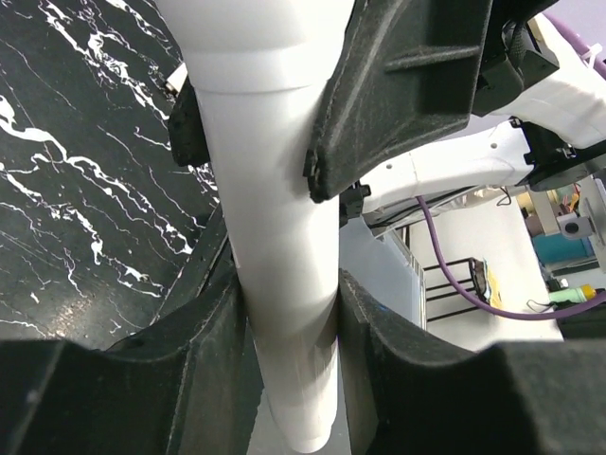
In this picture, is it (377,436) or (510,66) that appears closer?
(377,436)

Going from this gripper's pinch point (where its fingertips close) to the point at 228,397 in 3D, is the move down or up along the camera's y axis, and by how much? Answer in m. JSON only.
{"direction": "down", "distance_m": 0.026}

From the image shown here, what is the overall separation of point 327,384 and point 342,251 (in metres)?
0.52

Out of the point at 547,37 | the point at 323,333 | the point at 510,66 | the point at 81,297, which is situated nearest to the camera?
the point at 323,333

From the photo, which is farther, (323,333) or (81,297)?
(81,297)

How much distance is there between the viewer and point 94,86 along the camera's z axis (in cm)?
36.5

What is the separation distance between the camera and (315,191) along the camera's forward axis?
3.23 inches

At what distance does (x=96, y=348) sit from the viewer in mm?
291

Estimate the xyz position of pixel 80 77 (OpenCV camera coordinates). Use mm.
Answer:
(-209, -149, 357)

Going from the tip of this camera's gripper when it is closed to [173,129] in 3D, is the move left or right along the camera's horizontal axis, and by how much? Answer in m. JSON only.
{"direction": "left", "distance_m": 0.029}

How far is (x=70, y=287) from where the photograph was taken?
11.41 inches

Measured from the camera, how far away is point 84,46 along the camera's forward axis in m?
0.37

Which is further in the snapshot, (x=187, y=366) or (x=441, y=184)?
(x=441, y=184)

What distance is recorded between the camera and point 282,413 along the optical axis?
0.15m

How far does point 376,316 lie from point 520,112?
0.31 meters

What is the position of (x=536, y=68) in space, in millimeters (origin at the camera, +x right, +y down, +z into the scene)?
(160, -108, 244)

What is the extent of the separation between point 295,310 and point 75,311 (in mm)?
246

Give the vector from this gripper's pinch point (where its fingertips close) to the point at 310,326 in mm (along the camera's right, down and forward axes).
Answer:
(6, 13, -29)

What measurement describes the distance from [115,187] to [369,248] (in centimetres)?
53.0

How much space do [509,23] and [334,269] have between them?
190mm

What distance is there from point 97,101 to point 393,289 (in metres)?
0.65

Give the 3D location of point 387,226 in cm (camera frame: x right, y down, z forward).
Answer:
(18.9, -0.9, 76.4)

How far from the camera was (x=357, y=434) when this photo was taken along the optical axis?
0.296 ft

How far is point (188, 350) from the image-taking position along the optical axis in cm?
6.7

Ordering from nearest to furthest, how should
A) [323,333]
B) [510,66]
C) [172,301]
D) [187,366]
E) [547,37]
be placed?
[187,366] → [323,333] → [510,66] → [547,37] → [172,301]

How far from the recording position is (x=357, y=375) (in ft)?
0.29

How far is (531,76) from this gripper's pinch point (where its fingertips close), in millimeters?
227
